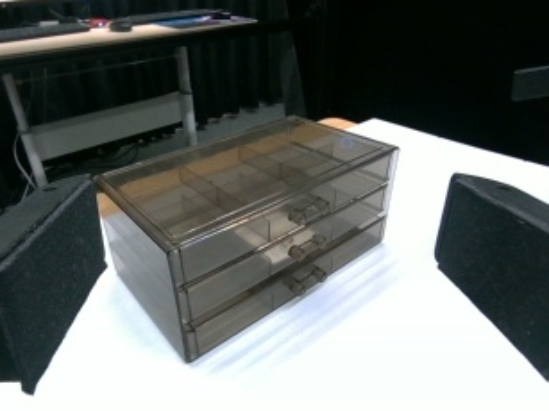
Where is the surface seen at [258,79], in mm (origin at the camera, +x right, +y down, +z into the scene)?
(-125, -931, 2877)

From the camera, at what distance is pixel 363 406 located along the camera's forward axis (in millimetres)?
254

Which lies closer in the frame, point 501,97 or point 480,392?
point 480,392

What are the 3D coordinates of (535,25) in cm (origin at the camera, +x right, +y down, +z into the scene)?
(64.9, -45.0, 102.9)

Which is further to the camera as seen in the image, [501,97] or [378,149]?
[501,97]

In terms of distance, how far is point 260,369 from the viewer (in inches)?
10.84

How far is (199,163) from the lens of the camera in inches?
14.49

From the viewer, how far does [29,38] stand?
120.3 centimetres

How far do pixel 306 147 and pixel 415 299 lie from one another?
0.595 feet

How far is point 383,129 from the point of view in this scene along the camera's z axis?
706 mm

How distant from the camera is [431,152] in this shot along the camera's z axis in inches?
24.06

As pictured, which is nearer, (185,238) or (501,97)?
(185,238)

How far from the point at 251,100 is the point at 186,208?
2.713m

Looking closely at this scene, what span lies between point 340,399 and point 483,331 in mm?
130

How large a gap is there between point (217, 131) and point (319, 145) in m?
2.244

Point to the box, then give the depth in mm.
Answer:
(247,217), 262 mm

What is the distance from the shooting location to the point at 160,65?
2.179m

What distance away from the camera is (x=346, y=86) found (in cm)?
171.0
